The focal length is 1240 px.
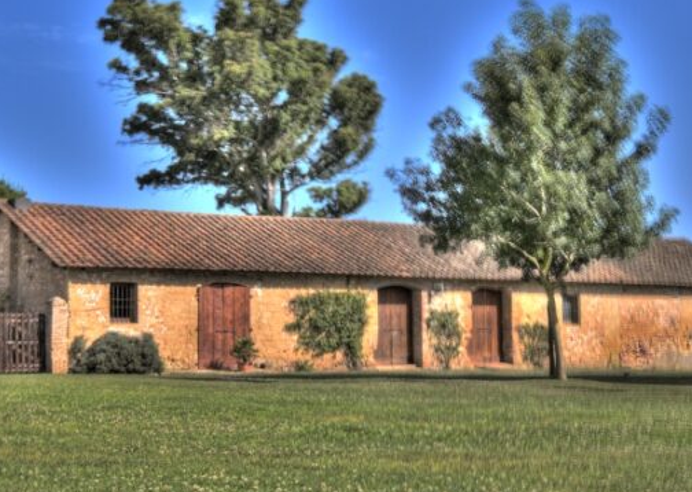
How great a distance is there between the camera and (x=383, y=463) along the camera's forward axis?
14.4 meters

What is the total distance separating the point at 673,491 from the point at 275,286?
1137 inches

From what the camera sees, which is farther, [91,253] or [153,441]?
[91,253]

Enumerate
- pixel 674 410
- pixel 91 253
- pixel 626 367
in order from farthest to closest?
pixel 626 367 → pixel 91 253 → pixel 674 410

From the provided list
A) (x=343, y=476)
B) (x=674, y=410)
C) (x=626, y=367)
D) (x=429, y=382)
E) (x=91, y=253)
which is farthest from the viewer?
(x=626, y=367)

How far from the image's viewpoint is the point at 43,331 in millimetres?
37345

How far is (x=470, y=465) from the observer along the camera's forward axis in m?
14.5

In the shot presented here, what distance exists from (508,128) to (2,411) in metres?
18.9

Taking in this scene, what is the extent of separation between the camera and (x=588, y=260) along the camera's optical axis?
120ft

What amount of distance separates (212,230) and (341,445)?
26.9 m

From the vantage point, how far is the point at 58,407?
69.4ft

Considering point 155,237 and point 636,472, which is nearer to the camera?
point 636,472

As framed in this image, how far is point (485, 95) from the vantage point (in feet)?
118

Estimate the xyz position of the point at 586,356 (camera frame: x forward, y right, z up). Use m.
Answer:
(47.65, 9.15, -4.20)

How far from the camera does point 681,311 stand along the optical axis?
50815 mm

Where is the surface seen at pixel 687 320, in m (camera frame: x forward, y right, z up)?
(50.92, 13.81, -3.03)

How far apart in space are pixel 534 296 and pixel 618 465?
32.1m

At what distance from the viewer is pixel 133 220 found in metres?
41.7

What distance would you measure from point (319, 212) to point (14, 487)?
1834 inches

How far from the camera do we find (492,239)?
35.1 m

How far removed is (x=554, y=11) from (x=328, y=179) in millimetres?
24535

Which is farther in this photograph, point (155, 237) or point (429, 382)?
point (155, 237)

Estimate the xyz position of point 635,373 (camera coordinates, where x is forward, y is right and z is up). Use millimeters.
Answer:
(42513, 9782, -4305)
